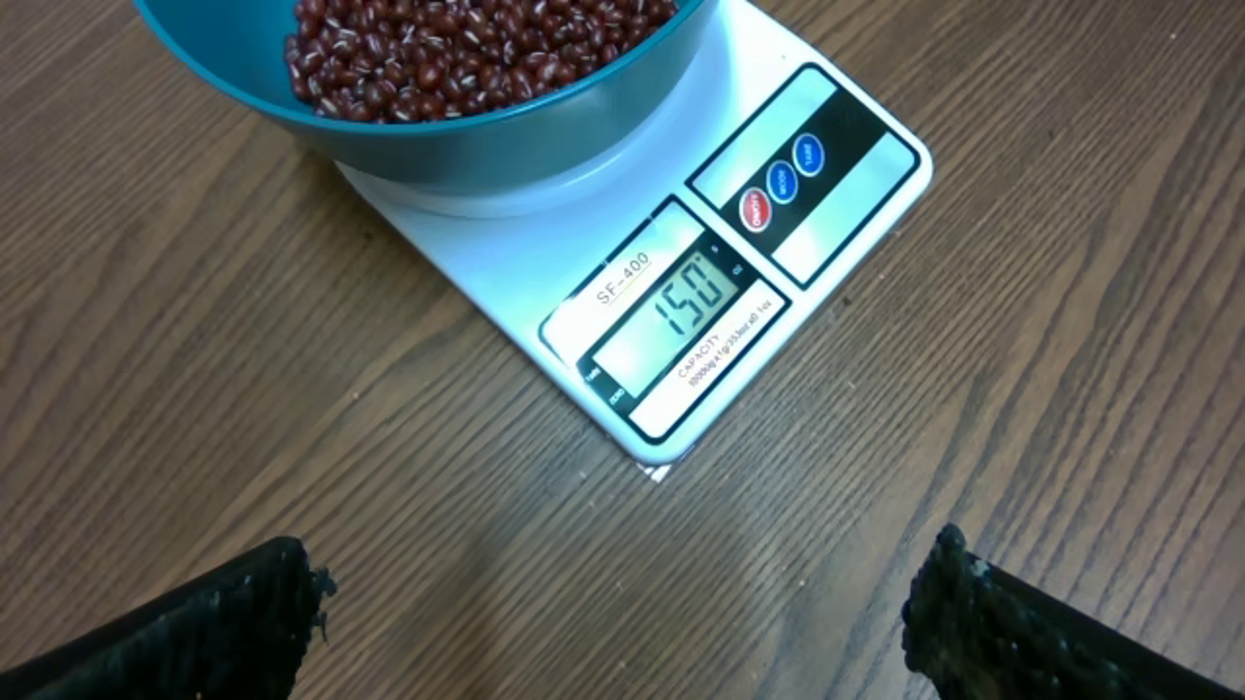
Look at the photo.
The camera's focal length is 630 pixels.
Query: How far away from the viewer does the display at pixel x=693, y=292 sit?
Result: 21.3 centimetres
Query: Tell me the actual length of the display at pixel x=693, y=292.
Result: 5.1 centimetres
Query: How wide does the display at pixel x=693, y=292 measure?
Result: 2.1 centimetres
